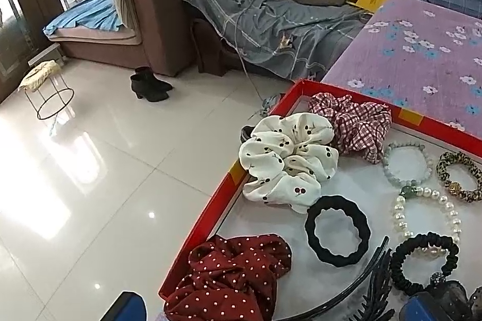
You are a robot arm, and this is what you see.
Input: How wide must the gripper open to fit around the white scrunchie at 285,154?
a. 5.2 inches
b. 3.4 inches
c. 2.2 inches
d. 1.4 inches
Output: b. 3.4 inches
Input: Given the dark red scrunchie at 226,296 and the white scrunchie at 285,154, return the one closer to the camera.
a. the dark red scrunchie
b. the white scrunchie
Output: a. the dark red scrunchie
